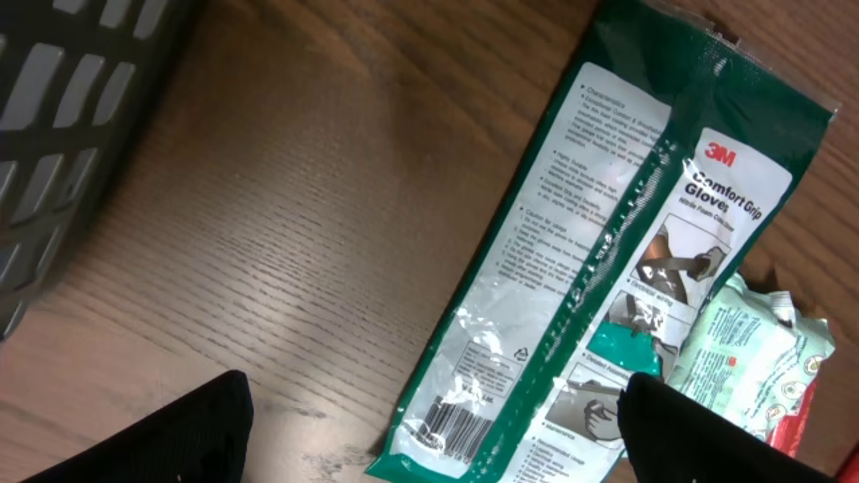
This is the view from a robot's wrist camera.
To grab the printed barcode, do I steer left or right?
[A] left
[B] right
Answer: [B] right
Approach-axis distance from fingertips to the printed barcode, please.
[A] 0.21m
[B] 0.11m
Answer: [B] 0.11m
In this wrist-cam shot, should you move up or down to point straight at the printed barcode?
[A] down
[B] up
Answer: [A] down
